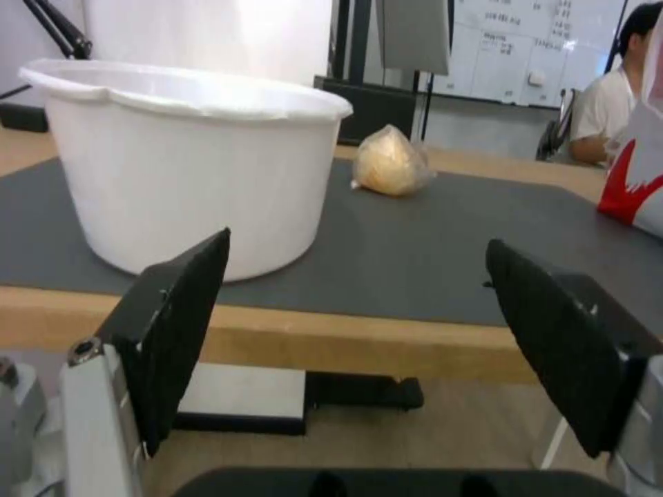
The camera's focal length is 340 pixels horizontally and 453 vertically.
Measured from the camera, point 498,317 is 252 mm away.
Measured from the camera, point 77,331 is 216 mm away.
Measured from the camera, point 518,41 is 2821 mm away.
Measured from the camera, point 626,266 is 360 mm away.
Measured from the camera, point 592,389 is 79 mm away.
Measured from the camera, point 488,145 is 3174 mm away.
